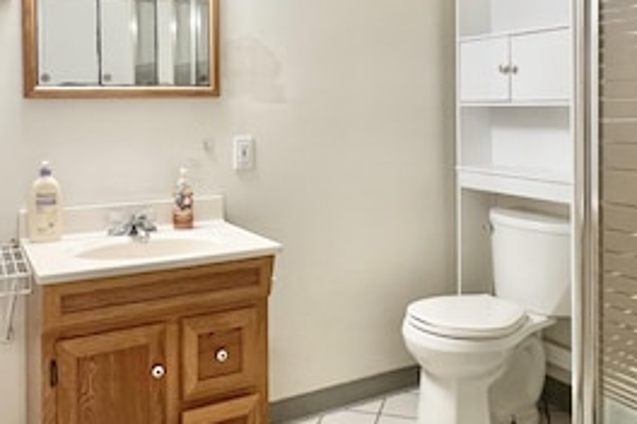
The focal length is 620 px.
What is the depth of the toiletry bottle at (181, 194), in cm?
217.6
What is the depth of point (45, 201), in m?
1.966
